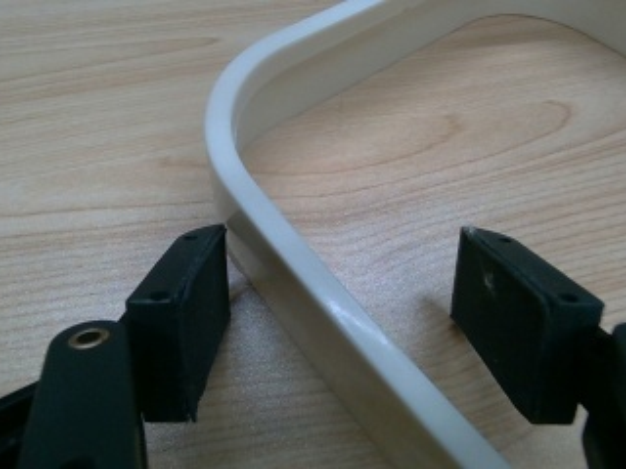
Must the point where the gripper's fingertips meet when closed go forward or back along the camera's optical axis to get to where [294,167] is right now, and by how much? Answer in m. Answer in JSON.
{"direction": "forward", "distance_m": 0.018}

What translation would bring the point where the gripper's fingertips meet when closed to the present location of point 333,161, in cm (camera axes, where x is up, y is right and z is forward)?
(3.1, 0.0, 2.0)

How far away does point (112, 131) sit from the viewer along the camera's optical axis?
0.135m

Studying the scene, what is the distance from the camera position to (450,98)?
0.498 feet

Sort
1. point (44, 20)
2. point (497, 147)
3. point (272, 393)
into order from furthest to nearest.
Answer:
point (44, 20)
point (497, 147)
point (272, 393)

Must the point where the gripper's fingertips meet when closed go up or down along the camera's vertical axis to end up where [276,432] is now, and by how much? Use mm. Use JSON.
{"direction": "down", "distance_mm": 36}

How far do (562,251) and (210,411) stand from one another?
0.104m

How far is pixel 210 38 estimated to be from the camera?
0.162m

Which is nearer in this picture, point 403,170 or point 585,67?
point 403,170

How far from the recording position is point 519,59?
0.543ft

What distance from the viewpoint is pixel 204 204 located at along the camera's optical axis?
0.123 m

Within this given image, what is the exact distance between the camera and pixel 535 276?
0.072m

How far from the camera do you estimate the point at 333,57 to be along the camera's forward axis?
0.141 m

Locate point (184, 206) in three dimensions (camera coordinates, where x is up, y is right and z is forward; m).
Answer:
(0.008, -0.037, 0.122)

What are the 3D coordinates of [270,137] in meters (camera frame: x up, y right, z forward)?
(0.031, -0.014, 0.137)

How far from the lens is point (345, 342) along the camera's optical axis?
0.077 m

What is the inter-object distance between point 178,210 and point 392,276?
6.3cm

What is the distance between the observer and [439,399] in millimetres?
69

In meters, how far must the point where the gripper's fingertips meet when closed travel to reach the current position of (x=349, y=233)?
0.011

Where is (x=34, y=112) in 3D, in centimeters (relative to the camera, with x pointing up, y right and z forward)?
(4.1, -9.2, 13.7)

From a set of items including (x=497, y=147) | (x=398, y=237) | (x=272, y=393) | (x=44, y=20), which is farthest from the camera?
(x=44, y=20)

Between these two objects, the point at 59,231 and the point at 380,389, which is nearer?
the point at 380,389

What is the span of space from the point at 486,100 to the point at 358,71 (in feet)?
0.152

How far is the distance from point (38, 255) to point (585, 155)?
6.66 inches

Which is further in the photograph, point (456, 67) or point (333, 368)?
point (456, 67)

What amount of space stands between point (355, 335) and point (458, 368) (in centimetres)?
4.2
